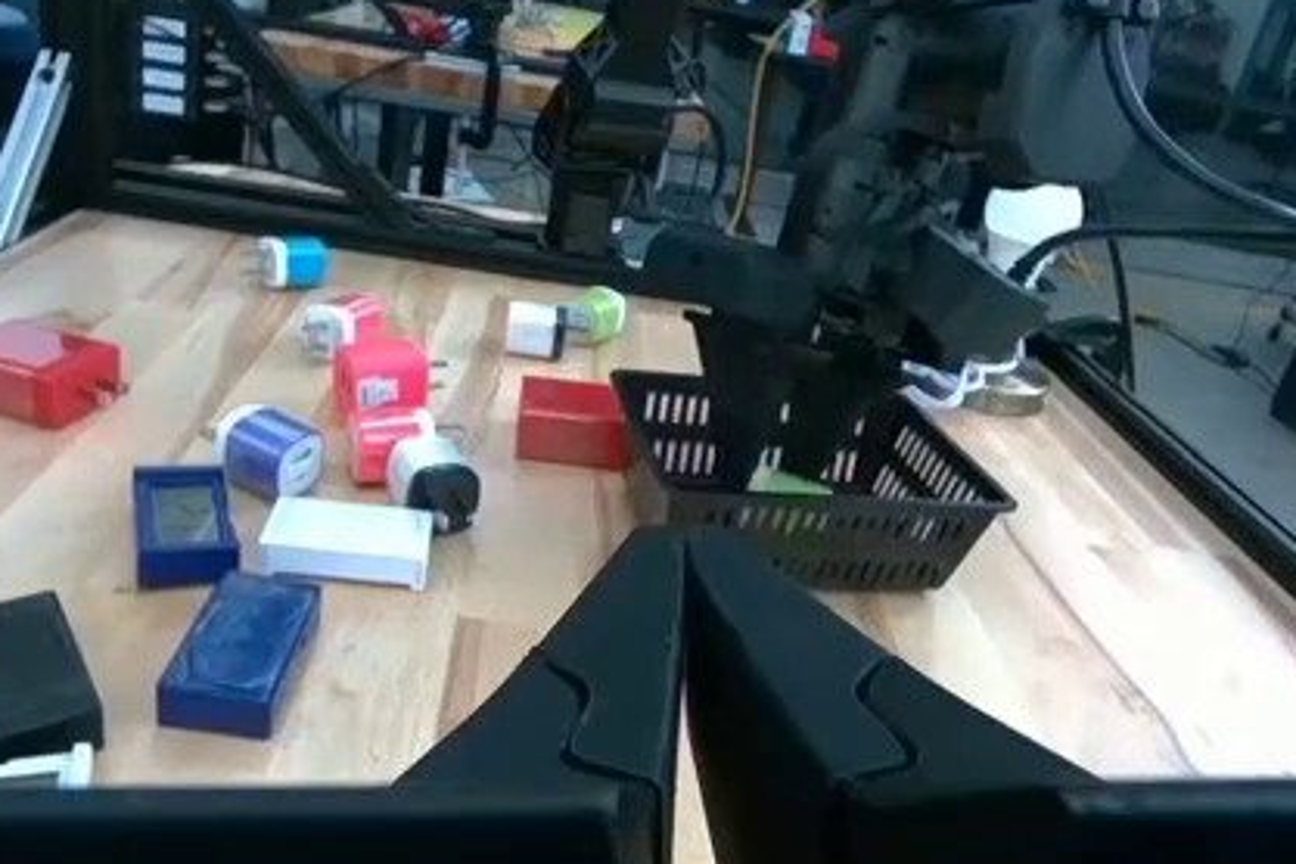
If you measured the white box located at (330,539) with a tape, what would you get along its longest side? ~61 millimetres.
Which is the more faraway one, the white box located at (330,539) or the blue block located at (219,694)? The white box.
